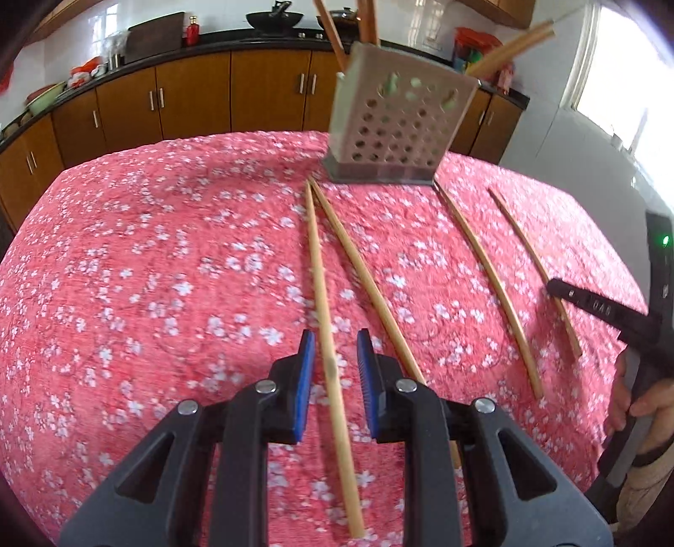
(1) Where in the image do you see the pink floral cloth, and how far from the camera (in cm)?
Solution: (147, 274), 15.0 cm
(2) Is it more than 7.7 cm from the camera to the spot at (474, 363)?
Solution: yes
(3) Point to the perforated metal utensil holder, then give the depth in cm.
Solution: (396, 130), 21.6 cm
(4) Quick one: depth of the spot at (279, 347)?
Solution: 13.9 cm
